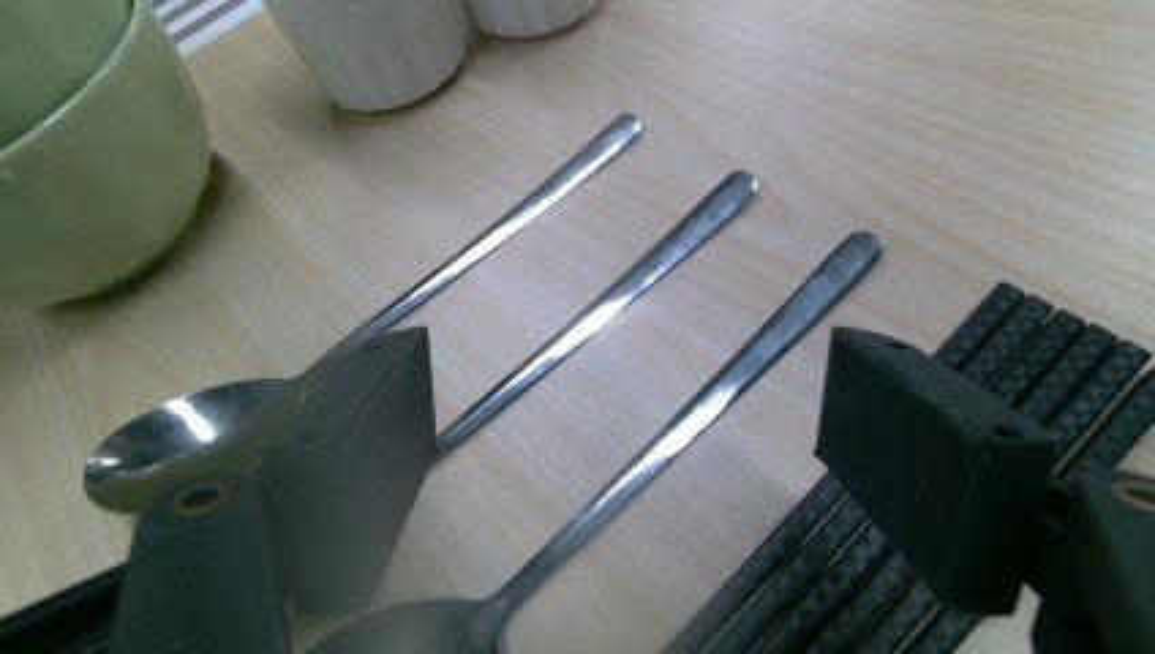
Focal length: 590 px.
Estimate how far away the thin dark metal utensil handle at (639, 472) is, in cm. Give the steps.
Actual size ≈ 13.4 cm
Opposite edges: (499, 613), (874, 238)
Size in pixels = √((874 - 499)² + (613 - 238)²) = 530 px
Depth = focal length × actual size / size in pixels = 590 × 13.4 / 530 = 14.9 cm
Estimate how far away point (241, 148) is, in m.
0.230
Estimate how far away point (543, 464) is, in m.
0.144
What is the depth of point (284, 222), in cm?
20.4
